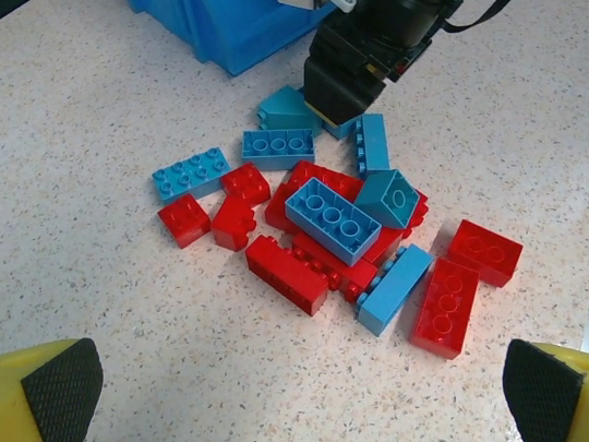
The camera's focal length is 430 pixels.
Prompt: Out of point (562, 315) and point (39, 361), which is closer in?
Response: Point (39, 361)

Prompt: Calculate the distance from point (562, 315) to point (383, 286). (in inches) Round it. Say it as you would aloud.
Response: Six inches

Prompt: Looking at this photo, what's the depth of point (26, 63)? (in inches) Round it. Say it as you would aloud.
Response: Nineteen inches

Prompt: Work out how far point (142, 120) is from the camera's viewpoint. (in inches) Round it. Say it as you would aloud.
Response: Seventeen inches

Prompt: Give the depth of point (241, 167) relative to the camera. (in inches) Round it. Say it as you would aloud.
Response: Fourteen inches

